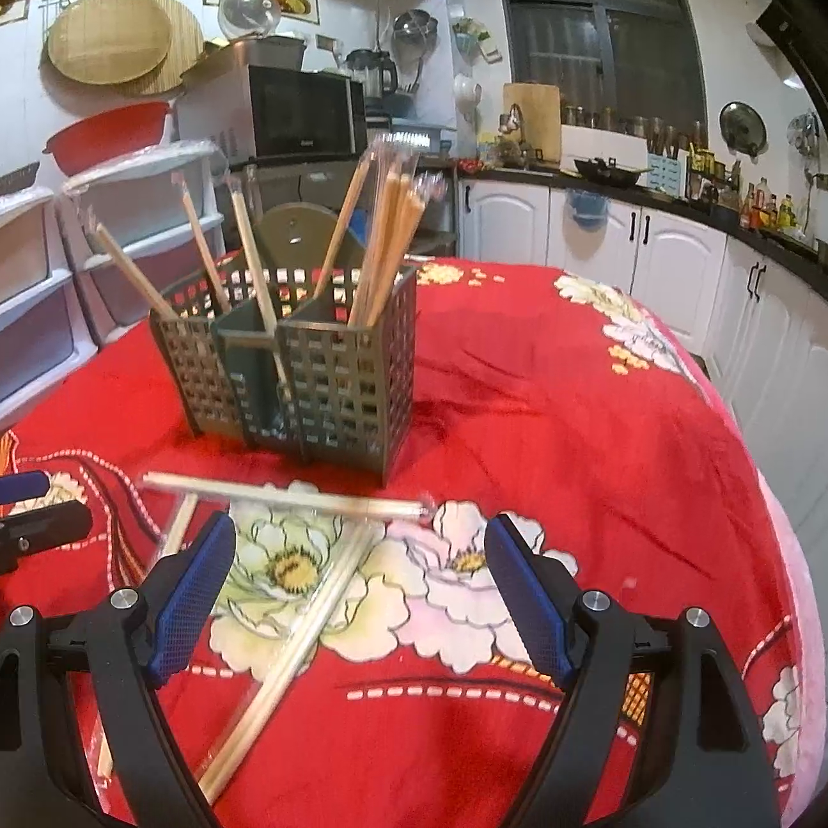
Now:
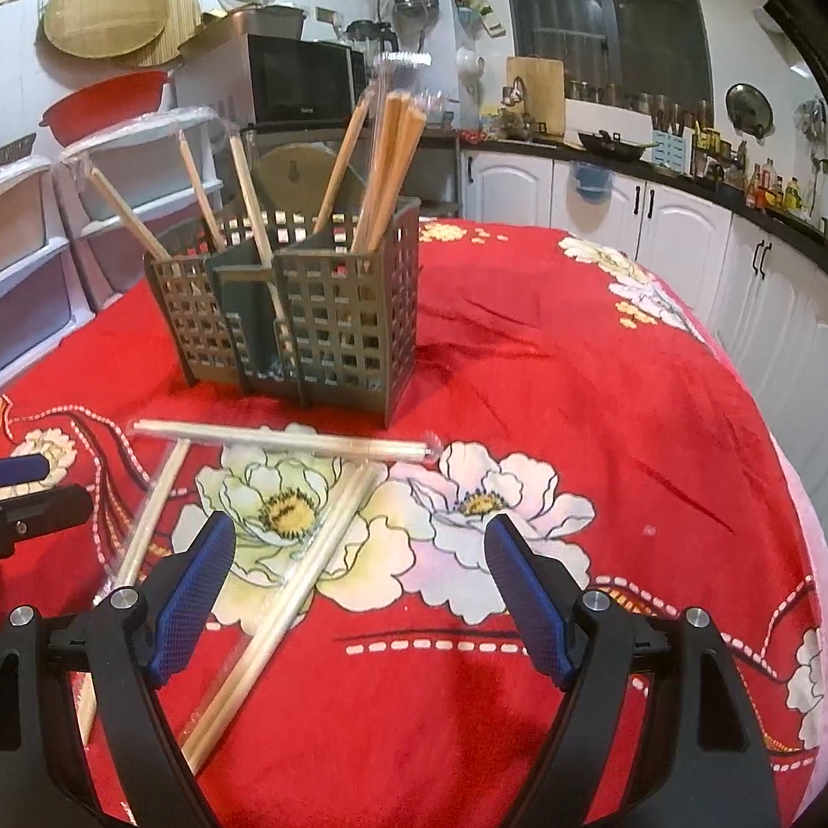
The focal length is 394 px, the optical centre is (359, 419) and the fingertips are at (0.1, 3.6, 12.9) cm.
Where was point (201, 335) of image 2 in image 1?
[206, 391]
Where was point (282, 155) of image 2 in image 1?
[283, 214]
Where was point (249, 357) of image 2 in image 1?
[253, 414]
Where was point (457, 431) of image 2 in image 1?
[450, 490]
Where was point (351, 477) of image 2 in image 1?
[351, 535]
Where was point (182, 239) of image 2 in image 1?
[186, 293]
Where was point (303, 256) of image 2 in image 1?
[305, 328]
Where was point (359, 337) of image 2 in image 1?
[358, 404]
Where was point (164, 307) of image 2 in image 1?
[169, 362]
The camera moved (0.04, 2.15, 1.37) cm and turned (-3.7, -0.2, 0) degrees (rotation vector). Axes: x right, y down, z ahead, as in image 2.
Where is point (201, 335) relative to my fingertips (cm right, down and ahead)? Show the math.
Same point in image 1: (206, 391)
Lens distortion: too large to triangulate
Depth ≈ 26.0 cm
Right of the camera ≈ -11.3 cm
Down from the camera ≈ -5.9 cm
From the fingertips = (right, down, depth) − fingertips = (-11.3, -5.9, 26.0) − (0.1, 3.6, 12.9) = (-11.4, -9.5, 13.1) cm
If I closed now, would that point be between the fingertips? no
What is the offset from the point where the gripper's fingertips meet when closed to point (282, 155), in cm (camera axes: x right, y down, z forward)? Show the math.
Same point in image 1: (283, 214)
Lens distortion: too large to triangulate
Depth ≈ 22.1 cm
Right of the camera ≈ -5.3 cm
Down from the camera ≈ -18.0 cm
From the fingertips = (right, down, depth) − fingertips = (-5.3, -18.0, 22.1) − (0.1, 3.6, 12.9) = (-5.4, -21.6, 9.2) cm
If I closed now, would that point be between the fingertips? no
